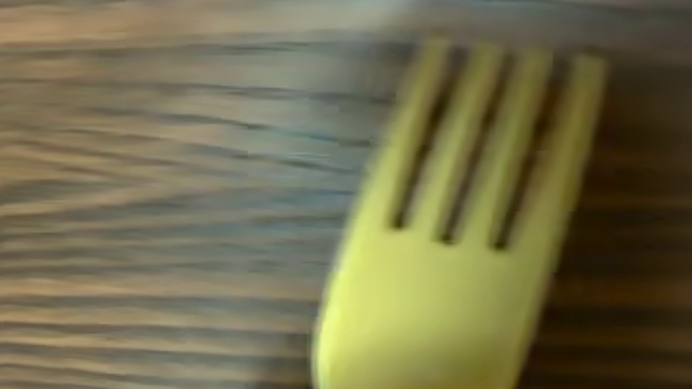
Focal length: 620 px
Question: From the camera, how far is the yellow fork near <439, 327>? Use inches. Just the number.
Answer: 3.2

Question: Say the depth of the spot at <0, 336>. Use inches. Just the number.
Answer: 3.8

Question: Estimate how far from the lens the spot at <580, 264> is. Use inches. Just the number.
Answer: 3.2

Question: Camera-to-spot at <525, 63> range? Use inches. Just the number.
Answer: 3.1

